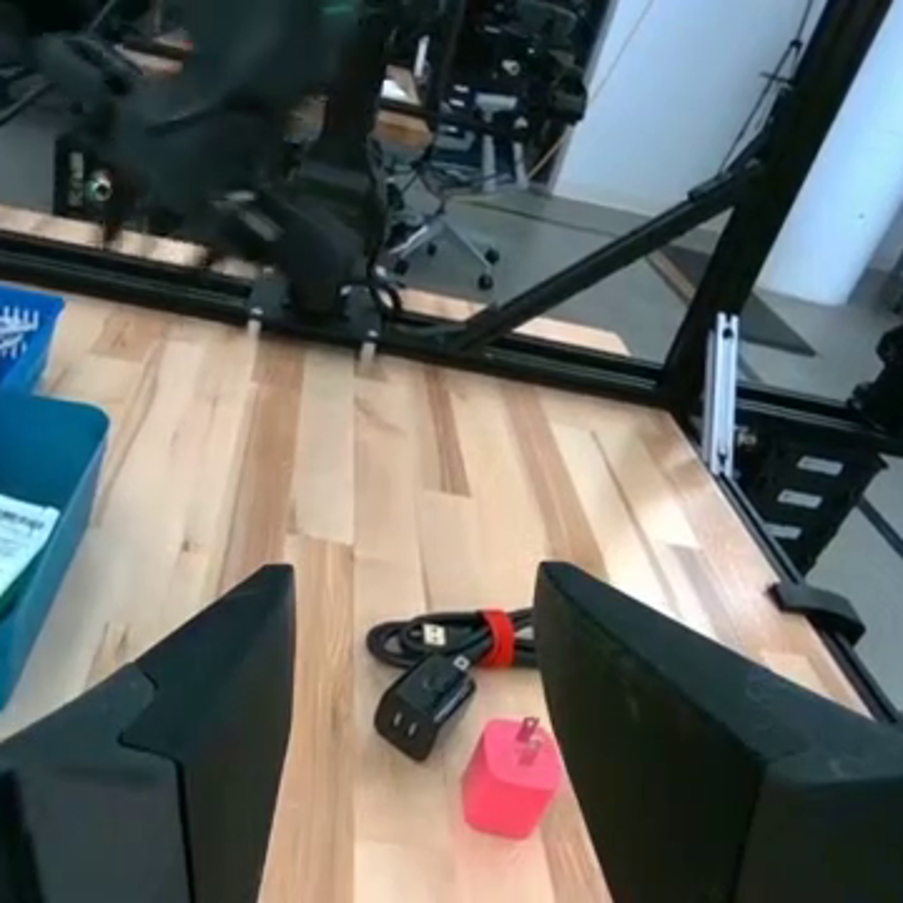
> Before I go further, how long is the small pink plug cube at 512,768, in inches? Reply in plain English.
The true length of the small pink plug cube at 512,768, not its pixel size, is 2 inches.
